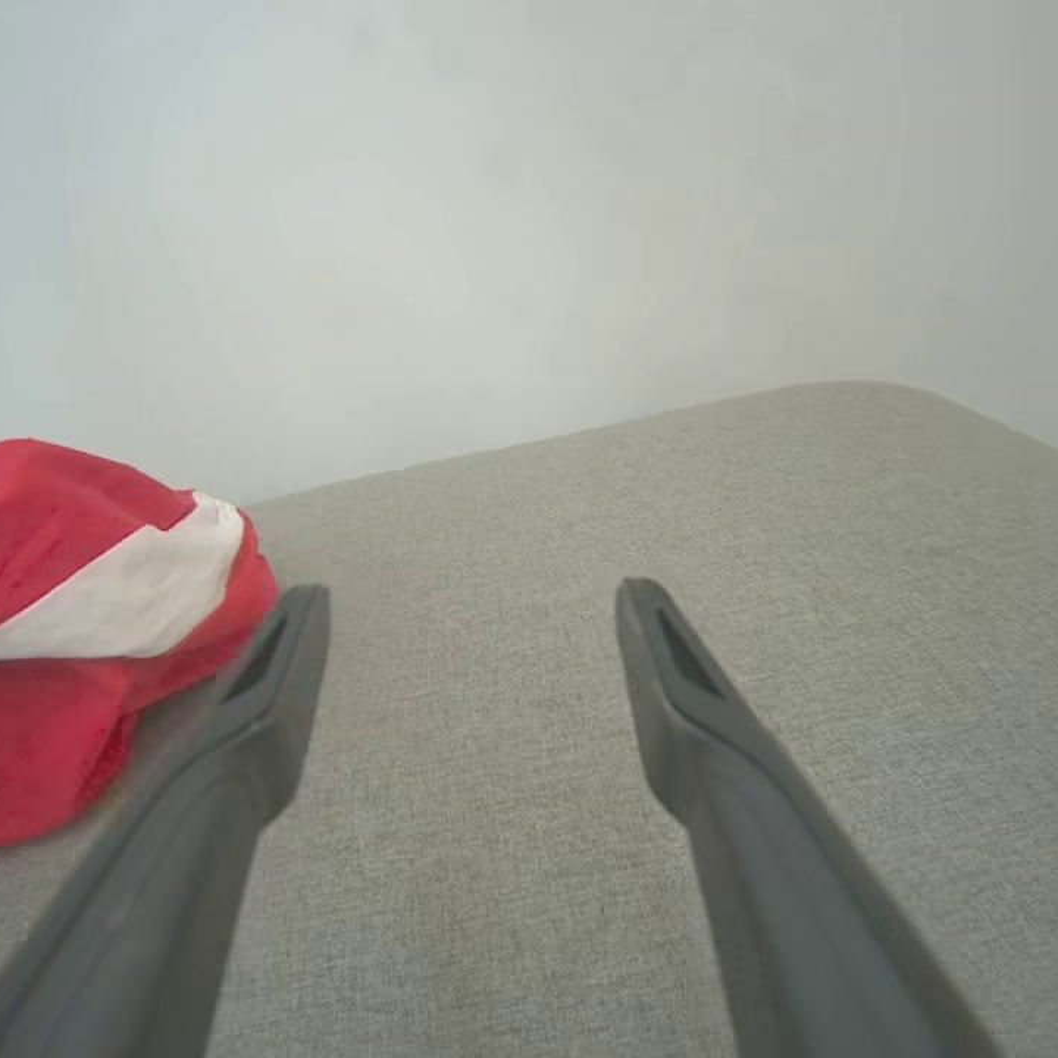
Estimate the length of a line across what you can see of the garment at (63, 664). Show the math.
Actual size ≈ 12.3 cm
Opposite edges: (63, 821), (65, 448)
Size in the image = √((65 − 63)² + (821 − 448)²) = 373 px
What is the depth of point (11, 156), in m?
0.513
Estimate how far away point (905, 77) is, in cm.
53.7
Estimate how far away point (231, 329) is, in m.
0.587
